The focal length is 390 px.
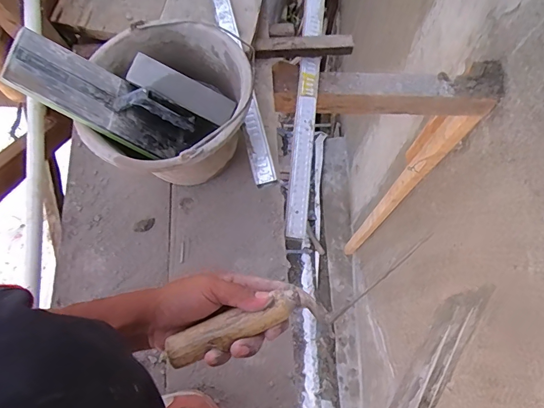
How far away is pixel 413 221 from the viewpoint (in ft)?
4.060

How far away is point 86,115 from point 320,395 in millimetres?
1868

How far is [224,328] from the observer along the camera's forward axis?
1.251 ft

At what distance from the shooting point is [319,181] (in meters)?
2.631

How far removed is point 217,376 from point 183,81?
0.450 metres

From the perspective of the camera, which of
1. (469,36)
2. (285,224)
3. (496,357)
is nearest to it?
(285,224)

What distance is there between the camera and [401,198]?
4.526ft

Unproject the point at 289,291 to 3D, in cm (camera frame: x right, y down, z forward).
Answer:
(1.9, 9.1, 40.4)

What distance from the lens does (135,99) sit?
0.573 metres

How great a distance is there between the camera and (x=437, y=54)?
1.129m

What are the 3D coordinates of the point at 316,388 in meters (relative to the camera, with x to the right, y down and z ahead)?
(0.229, 0.957, 2.018)

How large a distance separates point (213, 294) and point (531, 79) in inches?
27.03

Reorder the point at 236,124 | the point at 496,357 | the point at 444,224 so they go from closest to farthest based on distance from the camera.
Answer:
the point at 236,124 < the point at 496,357 < the point at 444,224

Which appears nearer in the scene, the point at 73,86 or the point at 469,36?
the point at 73,86

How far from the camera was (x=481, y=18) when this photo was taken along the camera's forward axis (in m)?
0.889

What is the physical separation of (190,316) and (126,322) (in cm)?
6.3

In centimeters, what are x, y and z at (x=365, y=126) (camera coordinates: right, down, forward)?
(50.8, -42.0, 210.5)

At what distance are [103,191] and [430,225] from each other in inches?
34.40

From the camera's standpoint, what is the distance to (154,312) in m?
0.390

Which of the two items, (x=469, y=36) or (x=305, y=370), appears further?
(x=305, y=370)

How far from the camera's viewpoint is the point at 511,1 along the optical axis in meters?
0.770

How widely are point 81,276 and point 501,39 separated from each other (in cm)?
92.6
